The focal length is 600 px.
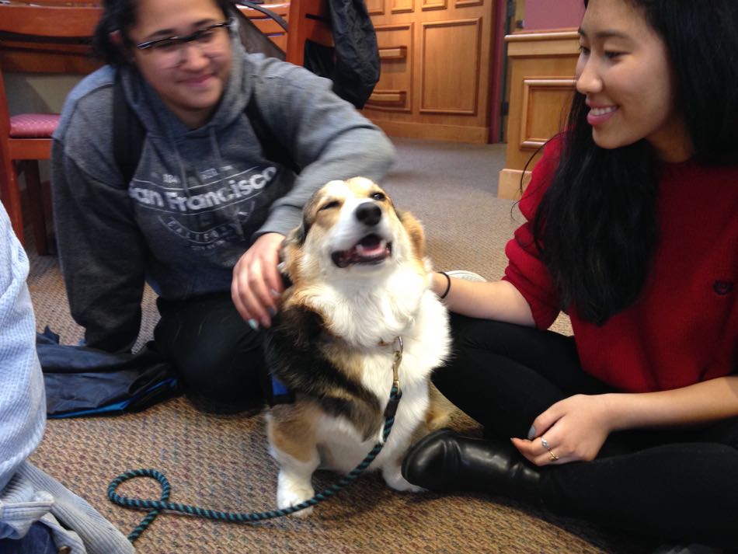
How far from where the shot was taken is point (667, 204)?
95cm

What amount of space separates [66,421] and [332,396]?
0.68 metres

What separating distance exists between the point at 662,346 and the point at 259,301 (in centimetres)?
65

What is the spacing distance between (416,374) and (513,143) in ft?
7.78

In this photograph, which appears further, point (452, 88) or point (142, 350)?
point (452, 88)

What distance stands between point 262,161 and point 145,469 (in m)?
0.66

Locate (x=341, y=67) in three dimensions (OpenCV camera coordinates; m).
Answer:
(-0.10, -0.73, 2.10)

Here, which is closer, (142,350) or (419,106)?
(142,350)

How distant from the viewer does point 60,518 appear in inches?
25.3

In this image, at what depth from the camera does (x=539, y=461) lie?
3.18ft

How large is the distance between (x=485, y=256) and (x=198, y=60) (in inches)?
55.4

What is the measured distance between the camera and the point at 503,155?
177 inches

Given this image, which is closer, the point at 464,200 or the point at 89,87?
the point at 89,87

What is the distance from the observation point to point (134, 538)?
0.97 meters

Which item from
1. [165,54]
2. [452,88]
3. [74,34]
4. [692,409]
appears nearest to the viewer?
[692,409]

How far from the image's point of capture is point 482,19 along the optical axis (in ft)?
16.0

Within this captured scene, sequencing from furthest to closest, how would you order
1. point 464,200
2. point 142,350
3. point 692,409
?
point 464,200 > point 142,350 > point 692,409

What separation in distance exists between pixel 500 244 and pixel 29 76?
7.15 ft

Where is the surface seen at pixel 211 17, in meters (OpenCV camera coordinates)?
(-0.29, -0.48, 1.11)

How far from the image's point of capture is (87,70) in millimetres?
2752

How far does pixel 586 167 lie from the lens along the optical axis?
0.98 metres

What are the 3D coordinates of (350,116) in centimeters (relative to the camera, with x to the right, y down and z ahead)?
(-4, -32, 121)

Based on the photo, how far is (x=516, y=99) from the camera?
10.0ft
